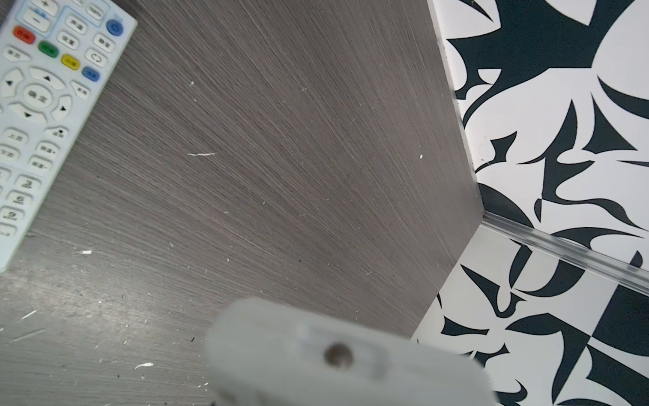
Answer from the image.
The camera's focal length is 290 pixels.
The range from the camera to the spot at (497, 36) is 16.0 in.
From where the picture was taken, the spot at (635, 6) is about 11.5 in away.
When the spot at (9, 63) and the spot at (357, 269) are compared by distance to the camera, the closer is the spot at (9, 63).
